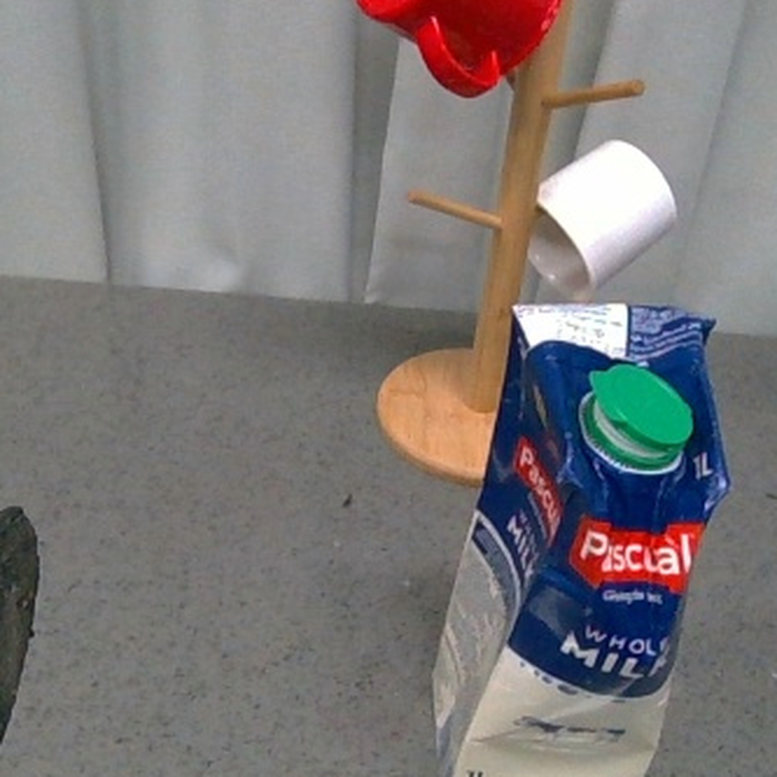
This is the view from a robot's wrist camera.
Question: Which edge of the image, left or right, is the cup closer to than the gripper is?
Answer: Right

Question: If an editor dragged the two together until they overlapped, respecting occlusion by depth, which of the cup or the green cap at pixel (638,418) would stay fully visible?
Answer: The green cap

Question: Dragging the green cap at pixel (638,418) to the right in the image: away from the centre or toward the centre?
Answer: Away from the centre

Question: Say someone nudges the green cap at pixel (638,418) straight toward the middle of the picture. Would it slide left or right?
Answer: Left

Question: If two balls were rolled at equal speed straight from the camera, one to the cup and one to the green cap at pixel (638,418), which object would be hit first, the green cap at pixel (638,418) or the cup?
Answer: The green cap

